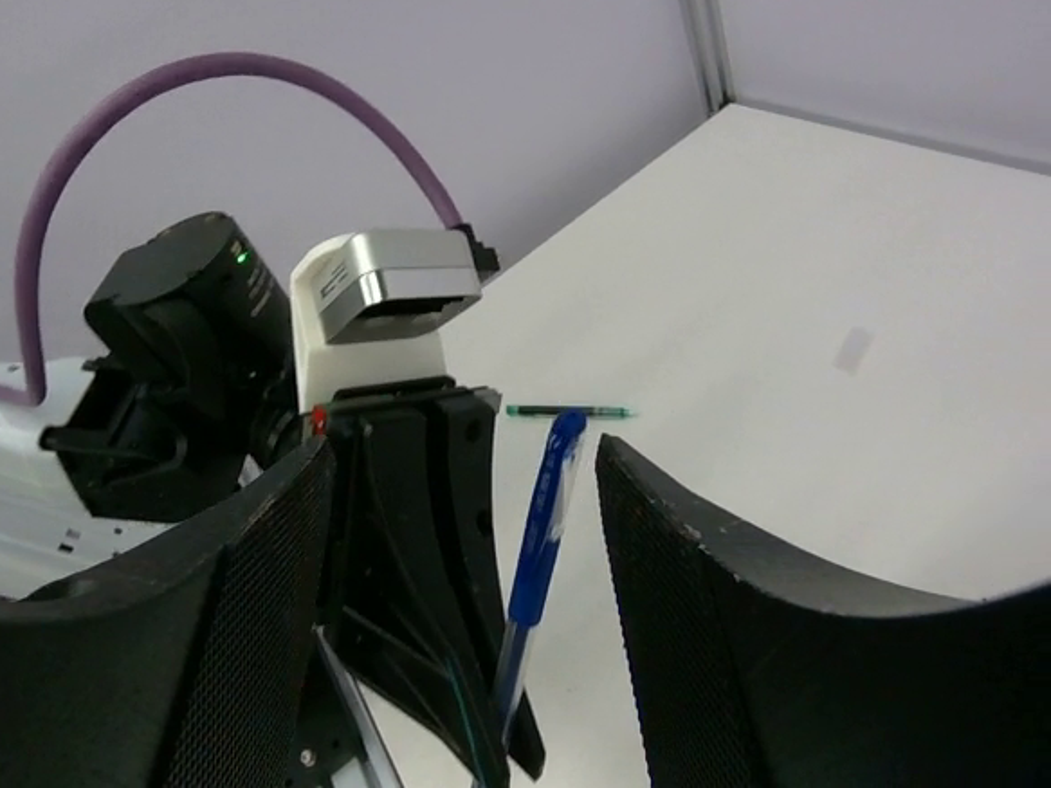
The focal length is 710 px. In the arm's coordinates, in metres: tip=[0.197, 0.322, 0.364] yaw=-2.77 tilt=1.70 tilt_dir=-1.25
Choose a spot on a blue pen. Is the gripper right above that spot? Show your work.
Blue pen: pixel (556, 473)
Spot straight below the gripper: below the picture
Offset right in the picture: about 0.011 m
Offset up in the picture: about 0.017 m
Picture right, in the arm's axes = (cos(yaw), sin(yaw)) = (cos(-2.77), sin(-2.77)) = (-0.932, -0.363)
Picture up, in the arm's axes = (-sin(yaw), cos(yaw)) = (0.363, -0.932)
Move = offset right * picture right + offset up * picture up = 0.011 * (-0.932, -0.363) + 0.017 * (0.363, -0.932) = (-0.004, -0.020) m
Goal = tip + move = (0.197, 0.322) + (-0.004, -0.020) = (0.193, 0.302) m
Length of the move = sqrt((-0.004)^2 + (-0.020)^2) = 0.02040 m
Lined up (within 0.02 m)? 0.02040 >= 0.02, so no
